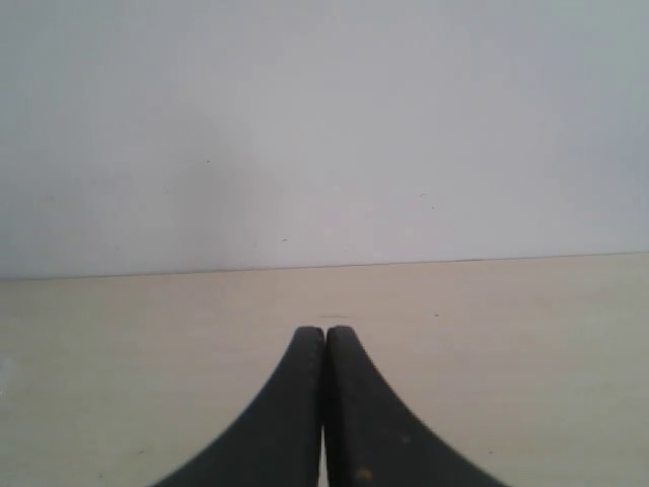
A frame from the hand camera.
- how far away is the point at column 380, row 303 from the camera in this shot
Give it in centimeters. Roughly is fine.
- 60 cm
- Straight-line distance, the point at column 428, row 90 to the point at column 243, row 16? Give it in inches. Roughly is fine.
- 9 in
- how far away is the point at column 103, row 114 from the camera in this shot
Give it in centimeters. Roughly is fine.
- 65 cm
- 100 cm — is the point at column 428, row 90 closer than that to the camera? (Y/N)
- Y
